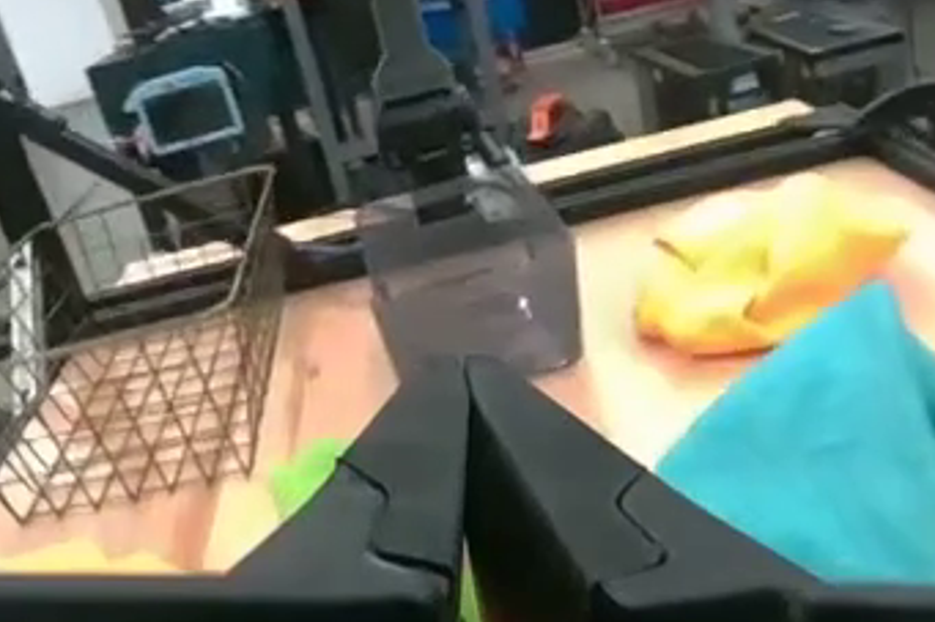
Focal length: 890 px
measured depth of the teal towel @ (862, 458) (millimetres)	378
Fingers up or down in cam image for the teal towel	down
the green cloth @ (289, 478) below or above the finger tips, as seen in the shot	below
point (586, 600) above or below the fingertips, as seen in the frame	below
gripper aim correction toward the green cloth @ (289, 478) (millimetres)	left 55; down 188
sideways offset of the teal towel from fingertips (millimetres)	right 192
